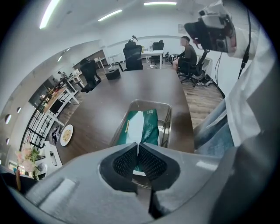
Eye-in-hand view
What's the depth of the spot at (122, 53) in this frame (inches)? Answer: 138.4 inches
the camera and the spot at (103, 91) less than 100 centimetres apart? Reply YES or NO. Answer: YES
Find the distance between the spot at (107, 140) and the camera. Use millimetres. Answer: 267 millimetres
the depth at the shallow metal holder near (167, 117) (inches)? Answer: 10.9 inches
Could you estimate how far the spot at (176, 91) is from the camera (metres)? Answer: 0.363 metres
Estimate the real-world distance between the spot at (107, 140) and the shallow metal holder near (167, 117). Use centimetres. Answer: 28.9 centimetres
